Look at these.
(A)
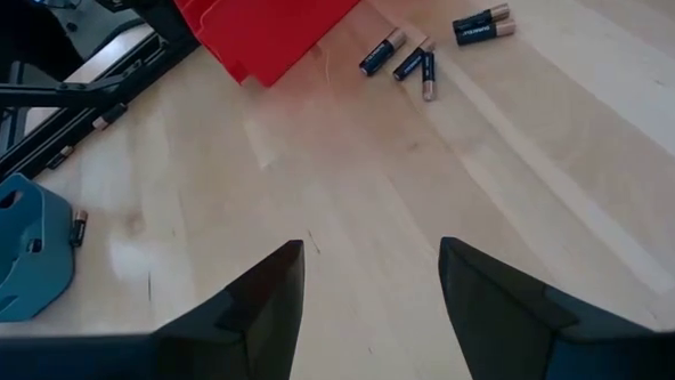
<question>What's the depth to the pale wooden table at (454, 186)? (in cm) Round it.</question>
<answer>25 centimeters</answer>
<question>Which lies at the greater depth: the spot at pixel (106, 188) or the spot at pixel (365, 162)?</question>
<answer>the spot at pixel (106, 188)</answer>
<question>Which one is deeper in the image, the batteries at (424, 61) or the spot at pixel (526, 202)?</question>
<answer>the batteries at (424, 61)</answer>
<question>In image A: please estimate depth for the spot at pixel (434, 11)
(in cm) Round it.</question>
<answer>33 centimeters</answer>
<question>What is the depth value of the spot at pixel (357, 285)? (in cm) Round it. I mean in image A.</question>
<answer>25 centimeters</answer>
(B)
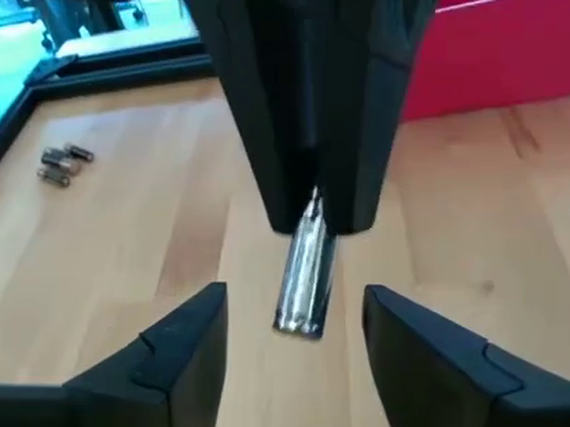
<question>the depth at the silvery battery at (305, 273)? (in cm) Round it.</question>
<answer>9 centimeters</answer>
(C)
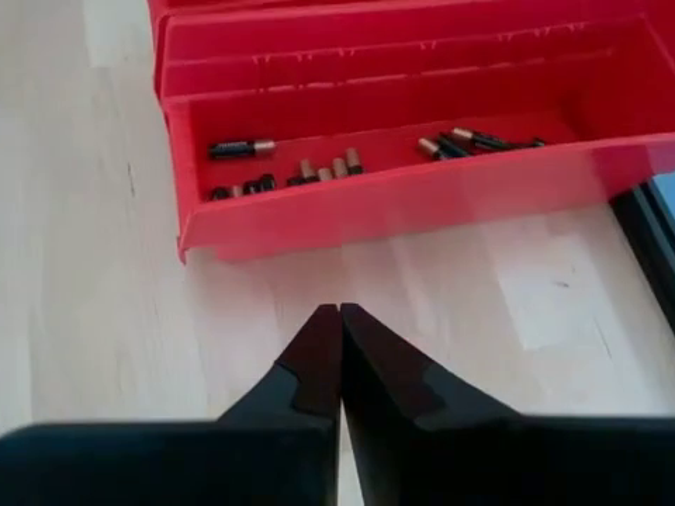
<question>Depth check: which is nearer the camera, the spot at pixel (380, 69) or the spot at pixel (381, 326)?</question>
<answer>the spot at pixel (381, 326)</answer>
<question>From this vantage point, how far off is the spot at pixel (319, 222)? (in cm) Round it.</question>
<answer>24 centimeters</answer>
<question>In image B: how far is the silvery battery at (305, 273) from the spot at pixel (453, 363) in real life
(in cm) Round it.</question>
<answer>3 centimeters</answer>
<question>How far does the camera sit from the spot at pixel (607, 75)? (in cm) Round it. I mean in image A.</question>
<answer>24 centimeters</answer>
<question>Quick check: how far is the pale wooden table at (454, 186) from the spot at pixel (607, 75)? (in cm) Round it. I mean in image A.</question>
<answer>12 centimeters</answer>
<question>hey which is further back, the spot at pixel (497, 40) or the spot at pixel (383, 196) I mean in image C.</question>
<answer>the spot at pixel (497, 40)</answer>
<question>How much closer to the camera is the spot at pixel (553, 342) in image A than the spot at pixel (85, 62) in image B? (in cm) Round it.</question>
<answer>52 centimeters</answer>
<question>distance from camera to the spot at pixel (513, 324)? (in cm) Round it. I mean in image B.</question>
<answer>28 centimeters</answer>
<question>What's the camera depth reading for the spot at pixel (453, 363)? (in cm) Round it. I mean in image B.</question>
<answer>7 centimeters</answer>
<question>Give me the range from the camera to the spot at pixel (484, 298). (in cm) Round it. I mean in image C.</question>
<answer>29 centimeters</answer>
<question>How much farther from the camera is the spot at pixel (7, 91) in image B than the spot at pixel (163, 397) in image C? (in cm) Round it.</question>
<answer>231 centimeters</answer>
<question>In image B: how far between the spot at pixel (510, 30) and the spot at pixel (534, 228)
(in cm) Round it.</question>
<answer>15 centimeters</answer>
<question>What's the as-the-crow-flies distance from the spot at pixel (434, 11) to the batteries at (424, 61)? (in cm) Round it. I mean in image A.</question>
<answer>6 centimeters</answer>
